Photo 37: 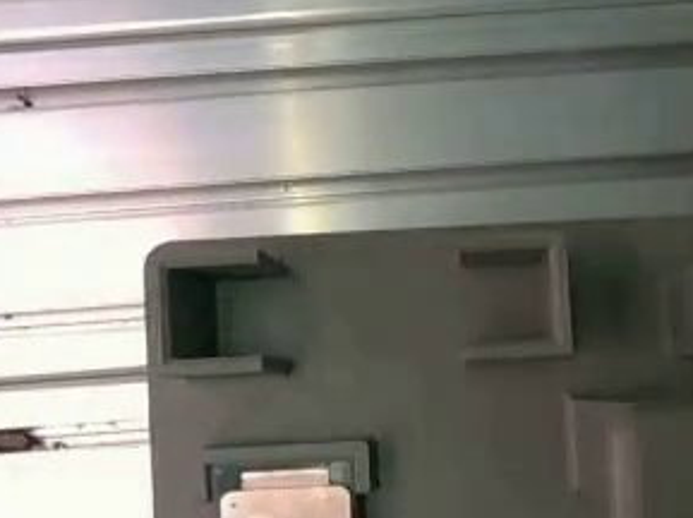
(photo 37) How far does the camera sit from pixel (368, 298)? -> 13 in
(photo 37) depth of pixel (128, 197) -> 14 in
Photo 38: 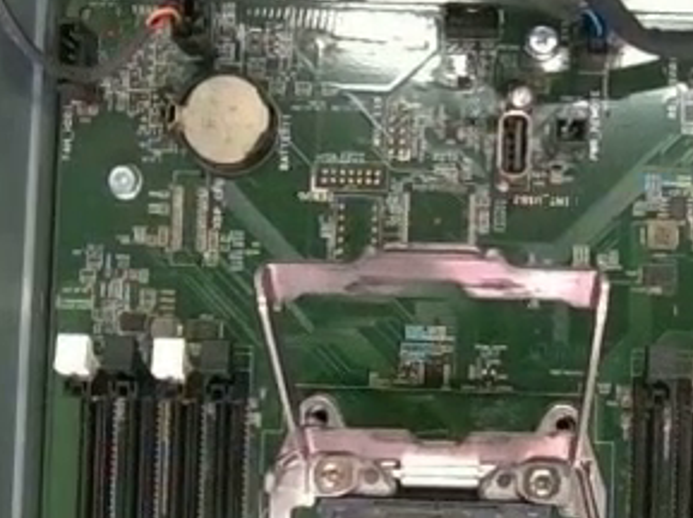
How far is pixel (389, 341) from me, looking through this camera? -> 9 in
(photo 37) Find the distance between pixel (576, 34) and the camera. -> 13 in
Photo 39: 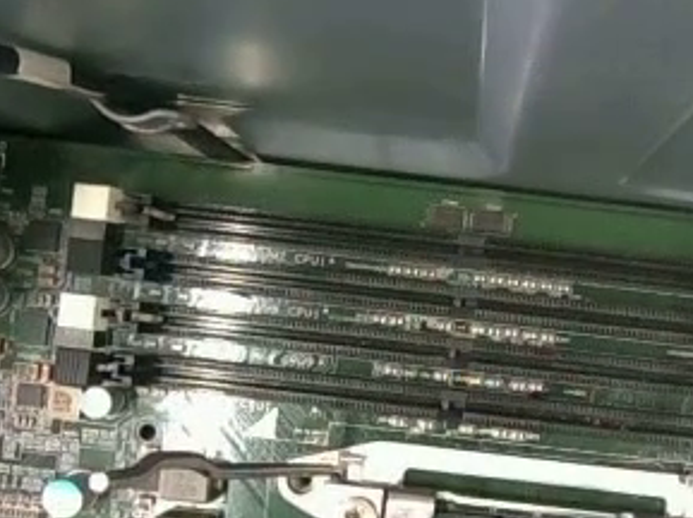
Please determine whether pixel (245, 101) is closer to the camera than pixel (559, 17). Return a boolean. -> false
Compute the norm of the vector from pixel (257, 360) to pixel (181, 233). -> 1 in
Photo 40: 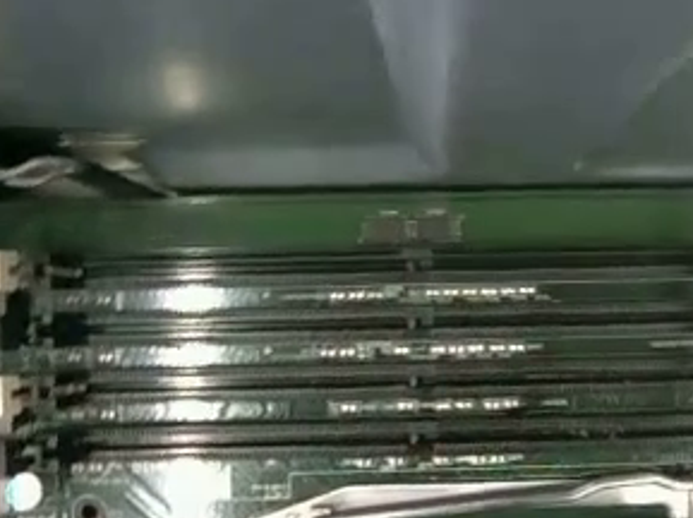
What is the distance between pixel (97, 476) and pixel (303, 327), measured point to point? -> 2 in
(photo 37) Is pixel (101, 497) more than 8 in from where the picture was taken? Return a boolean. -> true
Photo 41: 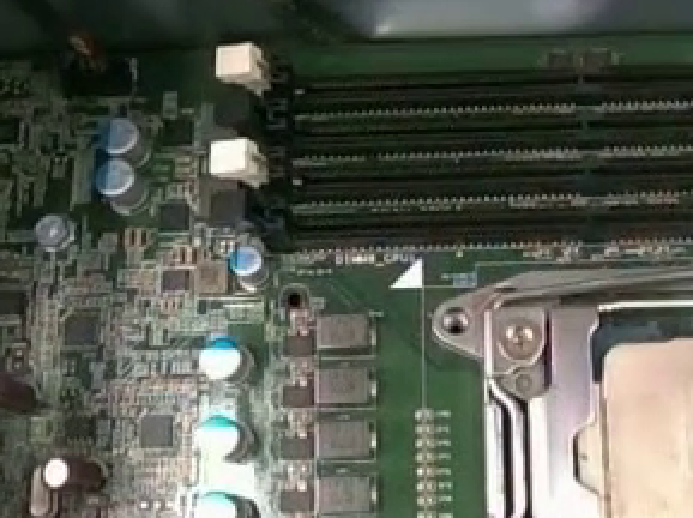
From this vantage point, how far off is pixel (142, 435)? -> 8 in
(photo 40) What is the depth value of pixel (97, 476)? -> 7 in
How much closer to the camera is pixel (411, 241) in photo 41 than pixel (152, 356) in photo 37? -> 4 in
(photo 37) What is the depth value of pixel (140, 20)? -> 14 in
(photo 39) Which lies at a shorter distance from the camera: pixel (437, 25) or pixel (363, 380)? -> pixel (437, 25)
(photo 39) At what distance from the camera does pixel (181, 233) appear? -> 8 in
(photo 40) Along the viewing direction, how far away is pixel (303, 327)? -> 7 in
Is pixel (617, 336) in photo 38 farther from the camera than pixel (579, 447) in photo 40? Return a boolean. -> true
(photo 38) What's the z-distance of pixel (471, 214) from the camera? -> 9 in
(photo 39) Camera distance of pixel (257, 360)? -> 8 in
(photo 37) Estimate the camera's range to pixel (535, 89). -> 13 in
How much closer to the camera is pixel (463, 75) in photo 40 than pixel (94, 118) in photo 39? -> 4 in
